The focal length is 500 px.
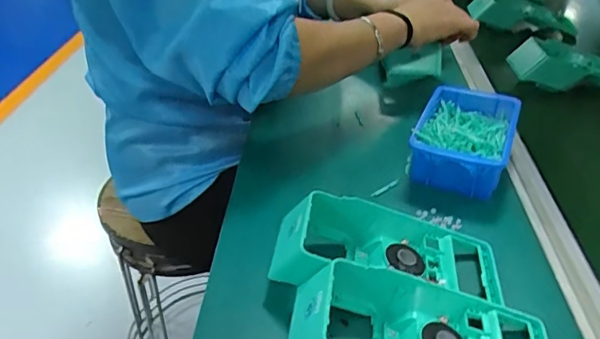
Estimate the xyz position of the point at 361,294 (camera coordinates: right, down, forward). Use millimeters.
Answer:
(48, 97, 392)

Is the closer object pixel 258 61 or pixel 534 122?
pixel 258 61

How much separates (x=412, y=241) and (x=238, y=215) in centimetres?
17.3

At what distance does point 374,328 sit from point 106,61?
520 mm

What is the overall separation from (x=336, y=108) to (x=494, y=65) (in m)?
0.460

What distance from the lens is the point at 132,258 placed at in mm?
849

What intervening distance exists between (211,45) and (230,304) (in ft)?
0.803

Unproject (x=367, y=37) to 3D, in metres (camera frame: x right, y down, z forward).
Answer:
(0.077, -0.151, 0.580)

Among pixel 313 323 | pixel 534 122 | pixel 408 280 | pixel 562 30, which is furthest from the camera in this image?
pixel 562 30

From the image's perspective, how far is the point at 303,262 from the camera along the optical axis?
39.9cm

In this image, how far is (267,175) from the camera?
54.5cm

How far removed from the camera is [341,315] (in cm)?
39.9

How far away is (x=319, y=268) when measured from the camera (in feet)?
1.284

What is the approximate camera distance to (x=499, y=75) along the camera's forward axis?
3.206 feet

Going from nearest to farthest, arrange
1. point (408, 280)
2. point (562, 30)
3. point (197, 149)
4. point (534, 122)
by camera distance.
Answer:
1. point (408, 280)
2. point (534, 122)
3. point (197, 149)
4. point (562, 30)

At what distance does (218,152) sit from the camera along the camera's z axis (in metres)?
0.732

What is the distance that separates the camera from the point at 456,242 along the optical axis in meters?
0.453

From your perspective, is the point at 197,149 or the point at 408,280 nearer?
the point at 408,280

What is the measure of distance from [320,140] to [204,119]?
16.3 centimetres

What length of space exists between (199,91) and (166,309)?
32.30 inches

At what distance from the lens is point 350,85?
0.666 m

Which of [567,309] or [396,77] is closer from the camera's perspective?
[567,309]

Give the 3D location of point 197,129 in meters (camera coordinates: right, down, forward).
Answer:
(-0.140, -0.054, 0.687)
